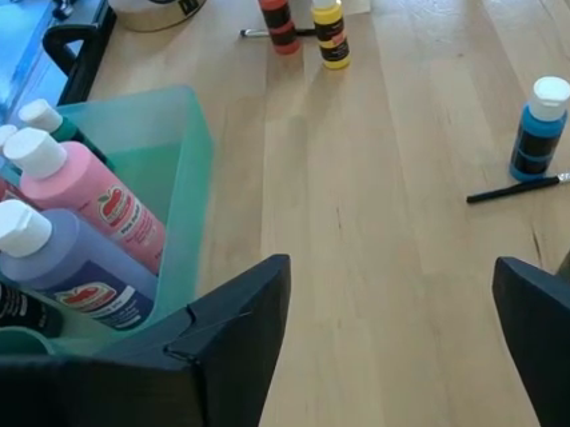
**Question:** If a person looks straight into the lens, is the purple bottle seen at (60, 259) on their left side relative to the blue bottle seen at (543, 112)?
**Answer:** no

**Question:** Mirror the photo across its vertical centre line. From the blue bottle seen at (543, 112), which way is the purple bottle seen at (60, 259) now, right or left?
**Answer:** right

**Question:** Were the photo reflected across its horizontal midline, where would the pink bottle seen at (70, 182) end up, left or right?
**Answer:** left

